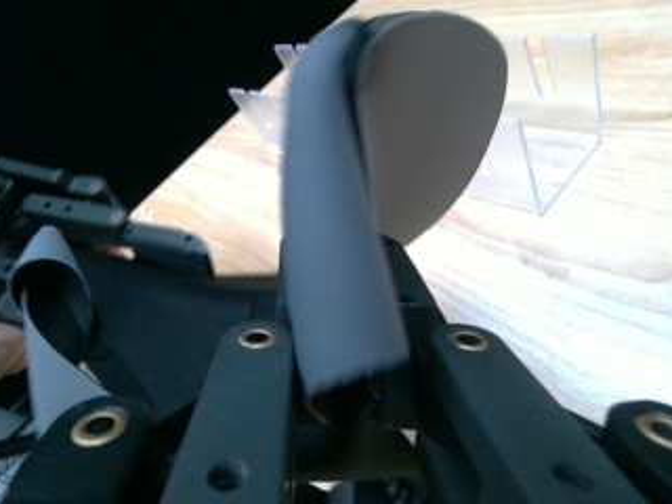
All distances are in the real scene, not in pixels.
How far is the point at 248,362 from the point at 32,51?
3.035 ft

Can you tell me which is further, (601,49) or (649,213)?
(601,49)

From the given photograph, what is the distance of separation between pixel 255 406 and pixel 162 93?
968mm

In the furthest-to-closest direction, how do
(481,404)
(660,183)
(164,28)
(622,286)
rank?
(164,28) → (660,183) → (622,286) → (481,404)

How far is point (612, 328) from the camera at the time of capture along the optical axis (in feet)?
0.690

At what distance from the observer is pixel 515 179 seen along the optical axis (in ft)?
0.828

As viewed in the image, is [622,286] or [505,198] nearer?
[622,286]

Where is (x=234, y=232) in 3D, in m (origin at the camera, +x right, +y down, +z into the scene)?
(-0.089, -0.017, 0.393)

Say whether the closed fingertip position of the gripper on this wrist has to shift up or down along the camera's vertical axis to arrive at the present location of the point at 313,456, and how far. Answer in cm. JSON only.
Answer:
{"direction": "down", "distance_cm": 2.9}

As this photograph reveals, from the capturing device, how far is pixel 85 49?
0.789 meters

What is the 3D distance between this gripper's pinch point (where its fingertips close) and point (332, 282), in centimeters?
4.6

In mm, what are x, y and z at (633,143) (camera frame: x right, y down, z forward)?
(165, -61, 268)

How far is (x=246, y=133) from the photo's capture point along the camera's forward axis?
1.647 ft

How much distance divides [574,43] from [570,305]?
134mm

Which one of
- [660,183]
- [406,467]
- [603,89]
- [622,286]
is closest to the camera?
[406,467]

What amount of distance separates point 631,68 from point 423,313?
0.312 meters

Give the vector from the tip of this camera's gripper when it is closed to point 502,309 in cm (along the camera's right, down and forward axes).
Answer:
(8.4, 2.3, 12.5)

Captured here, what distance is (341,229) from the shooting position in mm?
69

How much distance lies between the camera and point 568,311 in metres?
0.223

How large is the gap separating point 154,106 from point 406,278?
0.941 meters

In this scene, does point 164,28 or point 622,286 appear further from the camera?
point 164,28

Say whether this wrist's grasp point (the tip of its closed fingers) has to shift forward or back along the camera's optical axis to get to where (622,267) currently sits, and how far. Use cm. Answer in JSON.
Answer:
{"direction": "forward", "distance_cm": 11.2}

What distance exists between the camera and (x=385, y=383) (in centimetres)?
8.1

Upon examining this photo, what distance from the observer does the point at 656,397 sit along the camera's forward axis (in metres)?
0.188

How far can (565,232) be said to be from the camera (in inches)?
9.86

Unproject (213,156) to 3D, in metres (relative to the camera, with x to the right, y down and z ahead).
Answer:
(-0.139, -0.108, 0.504)

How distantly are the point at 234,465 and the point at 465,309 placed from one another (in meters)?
0.213
